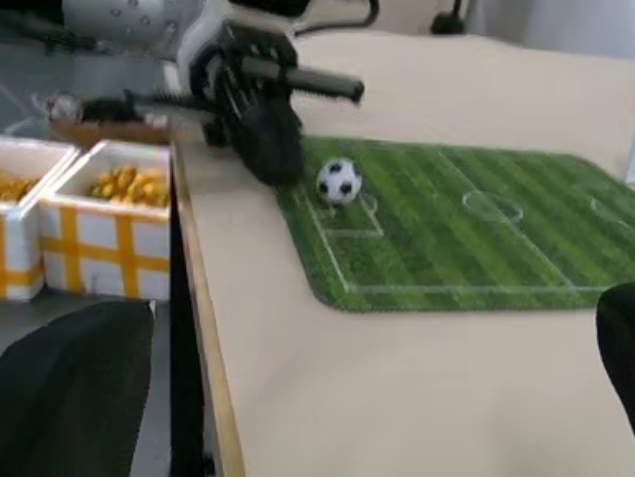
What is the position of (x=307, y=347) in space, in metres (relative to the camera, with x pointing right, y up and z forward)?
(-0.003, -0.037, 0.222)

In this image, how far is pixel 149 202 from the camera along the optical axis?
65.26 inches

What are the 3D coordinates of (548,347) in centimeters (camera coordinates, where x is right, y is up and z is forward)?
(8.7, -4.1, 23.6)

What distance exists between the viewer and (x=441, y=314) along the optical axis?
251mm

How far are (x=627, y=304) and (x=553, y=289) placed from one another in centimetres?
19.7

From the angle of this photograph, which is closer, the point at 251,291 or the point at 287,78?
the point at 251,291

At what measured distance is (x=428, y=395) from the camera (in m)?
0.205

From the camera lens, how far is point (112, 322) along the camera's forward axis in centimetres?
8.8

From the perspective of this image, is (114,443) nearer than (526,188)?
Yes

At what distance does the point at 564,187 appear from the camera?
40.0cm

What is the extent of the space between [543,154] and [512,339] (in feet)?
0.839

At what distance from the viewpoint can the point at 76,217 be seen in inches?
59.82

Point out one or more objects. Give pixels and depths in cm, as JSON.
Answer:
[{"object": "ball", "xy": [340, 180], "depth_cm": 32.0}]

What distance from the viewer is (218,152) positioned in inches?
14.94

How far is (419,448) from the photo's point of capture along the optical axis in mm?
182

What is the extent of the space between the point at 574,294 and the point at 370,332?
10.2 centimetres

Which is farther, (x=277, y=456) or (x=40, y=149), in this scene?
(x=40, y=149)

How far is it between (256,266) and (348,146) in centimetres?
17.3
